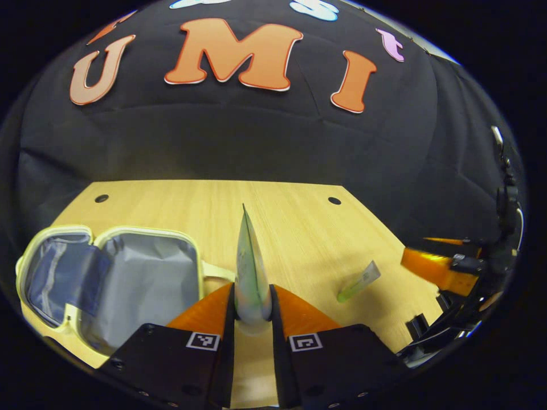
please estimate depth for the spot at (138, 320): The scene depth at the spot at (138, 320) is 18.1 cm.
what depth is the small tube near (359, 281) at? In this image, the depth of the small tube near (359, 281) is roughly 27.4 cm.
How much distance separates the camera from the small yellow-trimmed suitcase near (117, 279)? Relative to the camera, the small yellow-trimmed suitcase near (117, 279) sits at a depth of 22.1 cm.
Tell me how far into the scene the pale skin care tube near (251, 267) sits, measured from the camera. Relative to the camera, the pale skin care tube near (251, 267) sits at a depth of 11.0 cm.
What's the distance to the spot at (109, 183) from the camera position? Looking through the camera, the spot at (109, 183) is about 49.2 cm away.
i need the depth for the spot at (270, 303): The distance from the camera to the spot at (270, 303) is 10.6 cm.
